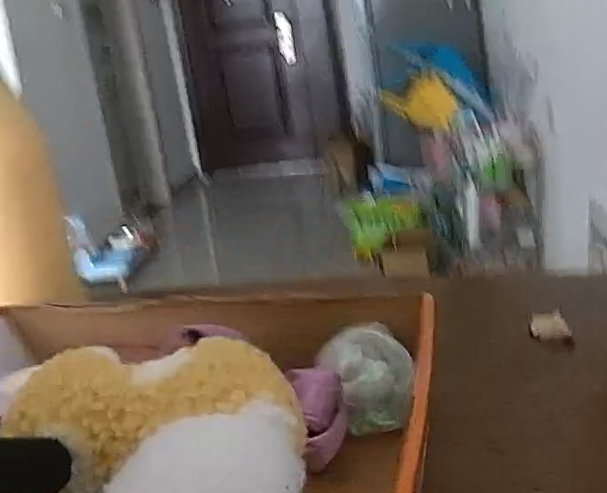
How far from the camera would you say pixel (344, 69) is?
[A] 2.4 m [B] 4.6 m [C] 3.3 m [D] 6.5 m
B
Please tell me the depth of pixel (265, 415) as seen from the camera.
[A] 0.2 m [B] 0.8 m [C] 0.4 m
A
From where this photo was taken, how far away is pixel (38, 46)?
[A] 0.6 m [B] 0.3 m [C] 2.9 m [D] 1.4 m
C
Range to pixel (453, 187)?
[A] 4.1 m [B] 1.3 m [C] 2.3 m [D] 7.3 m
C
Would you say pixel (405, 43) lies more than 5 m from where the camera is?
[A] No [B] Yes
A
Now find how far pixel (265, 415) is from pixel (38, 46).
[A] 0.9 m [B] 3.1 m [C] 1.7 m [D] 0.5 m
B
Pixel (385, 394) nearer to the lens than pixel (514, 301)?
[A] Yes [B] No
A
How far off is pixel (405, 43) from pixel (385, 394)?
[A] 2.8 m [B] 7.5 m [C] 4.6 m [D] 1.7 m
A
